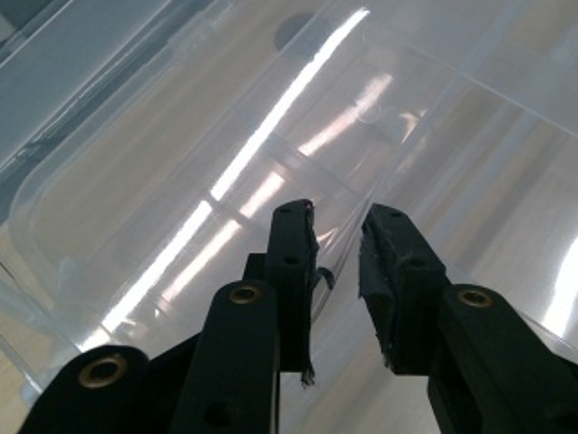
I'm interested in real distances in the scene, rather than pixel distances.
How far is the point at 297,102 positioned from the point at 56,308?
24.2 cm

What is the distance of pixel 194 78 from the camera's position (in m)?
0.34

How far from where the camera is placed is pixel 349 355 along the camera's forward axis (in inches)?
9.47

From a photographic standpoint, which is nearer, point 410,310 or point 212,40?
point 410,310

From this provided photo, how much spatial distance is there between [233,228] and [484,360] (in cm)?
24.9

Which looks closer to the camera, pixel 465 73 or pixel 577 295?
pixel 577 295

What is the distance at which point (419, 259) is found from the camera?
81mm

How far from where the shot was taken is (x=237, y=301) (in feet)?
0.24

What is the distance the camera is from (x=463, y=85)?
30.1cm

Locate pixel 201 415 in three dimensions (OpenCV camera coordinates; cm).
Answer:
(-1.1, 2.4, 4.9)

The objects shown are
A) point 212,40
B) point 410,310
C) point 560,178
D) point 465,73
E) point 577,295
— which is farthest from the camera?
point 212,40

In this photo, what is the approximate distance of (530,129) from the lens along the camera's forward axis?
281 millimetres

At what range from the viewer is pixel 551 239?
0.833 ft

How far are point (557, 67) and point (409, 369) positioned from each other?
0.32 meters

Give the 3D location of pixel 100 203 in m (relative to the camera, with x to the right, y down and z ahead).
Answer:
(-0.152, -0.011, 0.323)

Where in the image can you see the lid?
(329, 263)

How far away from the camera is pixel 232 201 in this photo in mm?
304

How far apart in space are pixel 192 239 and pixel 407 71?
0.21m
